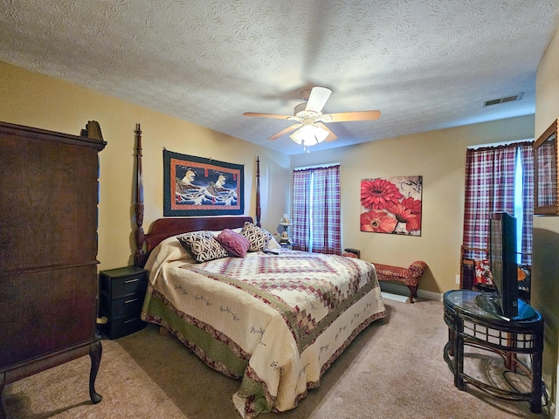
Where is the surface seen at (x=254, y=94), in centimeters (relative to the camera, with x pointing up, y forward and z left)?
(125, 261, 27)

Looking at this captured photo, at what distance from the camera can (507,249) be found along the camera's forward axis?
1.60 meters

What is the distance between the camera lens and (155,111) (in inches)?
123

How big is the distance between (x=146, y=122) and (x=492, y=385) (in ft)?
14.2

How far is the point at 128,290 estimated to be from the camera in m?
2.57

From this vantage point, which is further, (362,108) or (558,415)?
(362,108)

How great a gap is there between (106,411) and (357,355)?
1.98m

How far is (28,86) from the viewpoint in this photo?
7.25ft

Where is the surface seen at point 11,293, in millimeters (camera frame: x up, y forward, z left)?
(-463, 1315, 1469)

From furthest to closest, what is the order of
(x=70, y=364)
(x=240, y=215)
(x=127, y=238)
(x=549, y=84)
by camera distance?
(x=240, y=215) → (x=127, y=238) → (x=70, y=364) → (x=549, y=84)

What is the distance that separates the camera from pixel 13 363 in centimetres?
133

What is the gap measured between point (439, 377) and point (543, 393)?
61cm

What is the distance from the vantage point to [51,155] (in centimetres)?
142

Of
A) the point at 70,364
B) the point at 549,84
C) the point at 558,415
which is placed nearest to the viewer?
the point at 558,415

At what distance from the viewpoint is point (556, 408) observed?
4.63 feet

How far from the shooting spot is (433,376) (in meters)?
1.95

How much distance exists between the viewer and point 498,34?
64.9 inches

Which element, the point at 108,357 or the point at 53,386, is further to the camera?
the point at 108,357

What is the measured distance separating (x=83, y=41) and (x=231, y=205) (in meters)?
2.67

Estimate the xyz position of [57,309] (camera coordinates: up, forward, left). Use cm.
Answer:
(-61, 146, 135)

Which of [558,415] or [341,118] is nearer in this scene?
[558,415]

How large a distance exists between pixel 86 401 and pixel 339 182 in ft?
14.0

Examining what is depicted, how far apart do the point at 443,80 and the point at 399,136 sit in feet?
5.83
